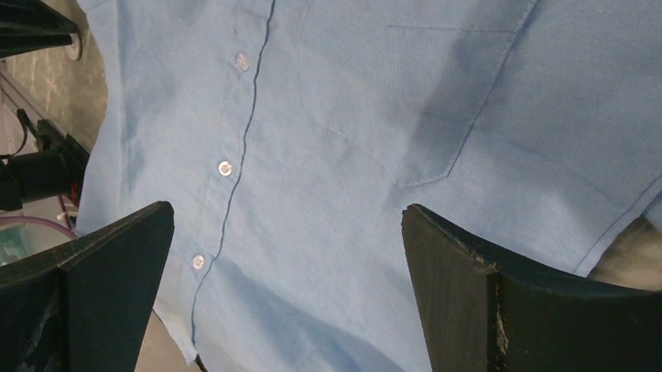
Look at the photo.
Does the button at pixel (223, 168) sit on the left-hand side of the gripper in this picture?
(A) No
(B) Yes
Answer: B
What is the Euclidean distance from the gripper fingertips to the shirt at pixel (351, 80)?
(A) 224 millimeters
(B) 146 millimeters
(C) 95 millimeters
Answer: C
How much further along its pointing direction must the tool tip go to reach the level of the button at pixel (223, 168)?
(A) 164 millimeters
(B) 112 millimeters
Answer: B
